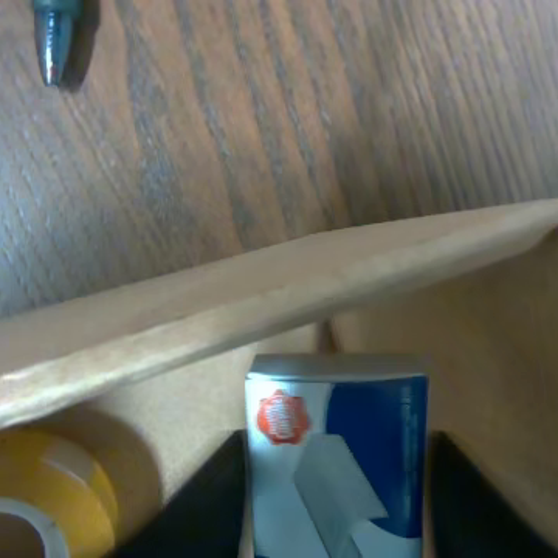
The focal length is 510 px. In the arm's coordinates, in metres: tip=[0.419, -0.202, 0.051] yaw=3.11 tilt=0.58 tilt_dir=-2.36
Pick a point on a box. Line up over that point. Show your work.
Box: pixel (337, 405)
Going straight down, the gripper lands at: (330, 457)
Error right in the image ~ -0.005 m
Error up in the image ~ 0.015 m
Image right, in the arm's axes = (cos(yaw), sin(yaw)) = (cos(3.11), sin(3.11)) = (-1.000, 0.032)
Image up, in the arm's axes = (-sin(yaw), cos(yaw)) = (-0.032, -1.000)
Move = error right * image right + error up * image up = -0.005 * (-1.000, 0.032) + 0.015 * (-0.032, -1.000) = (0.005, -0.015) m
Goal = tip + move = (0.419, -0.202) + (0.005, -0.015) = (0.424, -0.217) m
Distance to move = sqrt(0.005**2 + (-0.015)**2) = 0.016 m
Lined up to begin with (within 0.02 m)? 0.016 < 0.02, so yes
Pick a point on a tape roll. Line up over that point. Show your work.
Tape roll: pixel (19, 473)
Going straight down, the gripper lands at: (330, 457)
Error right in the image ~ -0.057 m
Error up in the image ~ -0.012 m
Image right, in the arm's axes = (cos(yaw), sin(yaw)) = (cos(3.11), sin(3.11)) = (-1.000, 0.032)
Image up, in the arm's axes = (-sin(yaw), cos(yaw)) = (-0.032, -1.000)
Move = error right * image right + error up * image up = -0.057 * (-1.000, 0.032) + (-0.012) * (-0.032, -1.000) = (0.057, 0.010) m
Goal = tip + move = (0.419, -0.202) + (0.057, 0.010) = (0.476, -0.192) m
Distance to move = sqrt(0.057**2 + 0.010**2) = 0.058 m
Lined up to begin with (within 0.02 m)? 0.058 >= 0.02, so no
